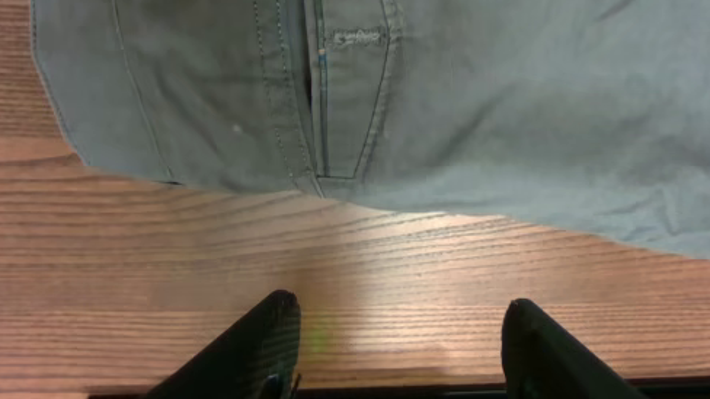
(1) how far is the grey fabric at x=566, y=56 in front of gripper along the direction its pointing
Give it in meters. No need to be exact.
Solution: roughly 0.14 m
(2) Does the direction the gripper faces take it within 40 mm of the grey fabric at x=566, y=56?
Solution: no
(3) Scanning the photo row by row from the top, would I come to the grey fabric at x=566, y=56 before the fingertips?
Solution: yes
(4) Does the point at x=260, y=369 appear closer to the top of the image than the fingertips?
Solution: no
